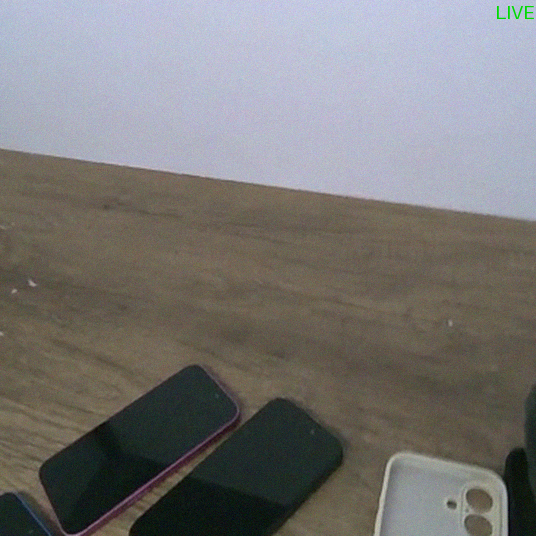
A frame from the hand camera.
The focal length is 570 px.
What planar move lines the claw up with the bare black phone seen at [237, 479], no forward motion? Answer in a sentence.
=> 12 millimetres left and 268 millimetres down should do it.
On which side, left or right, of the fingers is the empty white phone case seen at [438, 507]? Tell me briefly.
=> Should be right.
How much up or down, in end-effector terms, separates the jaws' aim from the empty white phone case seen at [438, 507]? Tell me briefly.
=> 260 millimetres down.
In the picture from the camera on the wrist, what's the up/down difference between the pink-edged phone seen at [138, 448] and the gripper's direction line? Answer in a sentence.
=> I'd say 273 millimetres down.
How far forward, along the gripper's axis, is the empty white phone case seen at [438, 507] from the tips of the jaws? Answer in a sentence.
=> It's 178 millimetres.
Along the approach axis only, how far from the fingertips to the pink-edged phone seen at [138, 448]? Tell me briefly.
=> Close to 233 millimetres.
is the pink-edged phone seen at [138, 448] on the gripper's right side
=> No.
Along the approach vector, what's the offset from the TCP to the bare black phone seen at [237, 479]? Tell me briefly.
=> 204 millimetres ahead.
